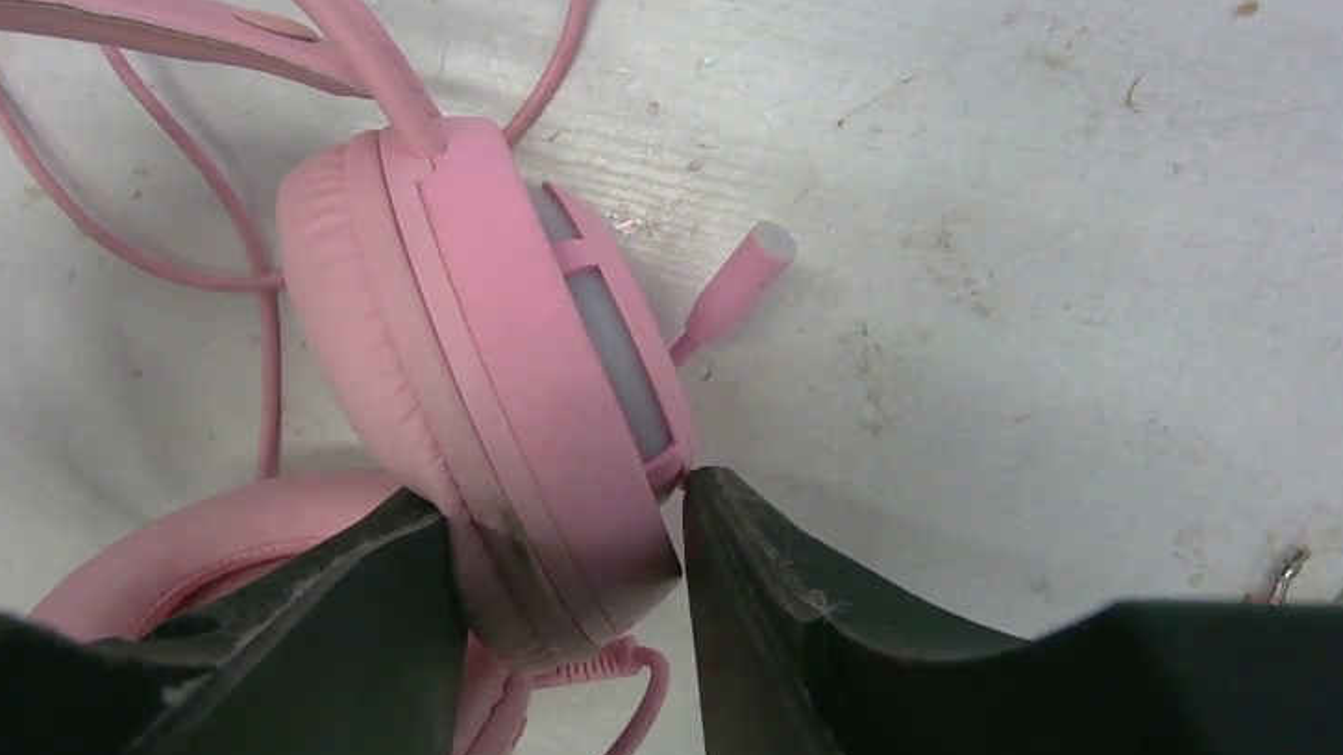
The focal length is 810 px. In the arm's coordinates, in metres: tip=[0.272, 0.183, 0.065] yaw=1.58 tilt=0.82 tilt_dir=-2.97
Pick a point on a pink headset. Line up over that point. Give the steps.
Pink headset: pixel (500, 363)
Going straight down, the gripper lands at: (579, 478)
Error right in the picture: about -0.003 m
Error up in the picture: about 0.023 m
Picture right, in the arm's axes = (cos(yaw), sin(yaw)) = (cos(1.58), sin(1.58)) = (-0.009, 1.000)
Picture up, in the arm's axes = (-sin(yaw), cos(yaw)) = (-1.000, -0.009)
Move = error right * picture right + error up * picture up = -0.003 * (-0.009, 1.000) + 0.023 * (-1.000, -0.009) = (-0.023, -0.003) m
Target = tip + move = (0.272, 0.183) + (-0.023, -0.003) = (0.249, 0.180) m
Length of the move = sqrt((-0.023)^2 + (-0.003)^2) = 0.023 m
Lined up already (within 0.02 m)? 0.023 >= 0.02, so no
